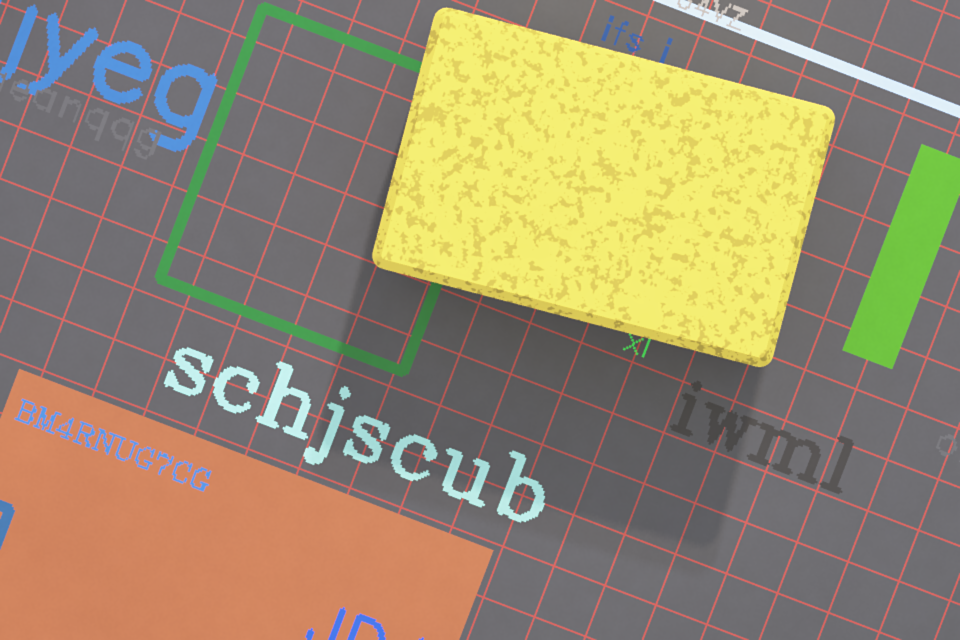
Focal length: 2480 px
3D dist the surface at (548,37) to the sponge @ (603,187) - 1.3 inches
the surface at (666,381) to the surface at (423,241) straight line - 2.7 inches
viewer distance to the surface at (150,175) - 21.6 inches
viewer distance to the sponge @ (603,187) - 20.3 inches
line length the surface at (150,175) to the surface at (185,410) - 2.1 inches
